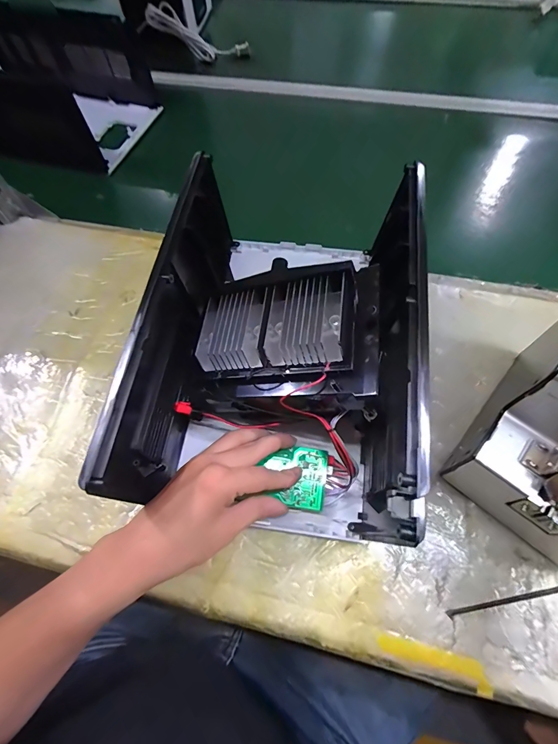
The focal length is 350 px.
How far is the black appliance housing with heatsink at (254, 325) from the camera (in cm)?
33.0
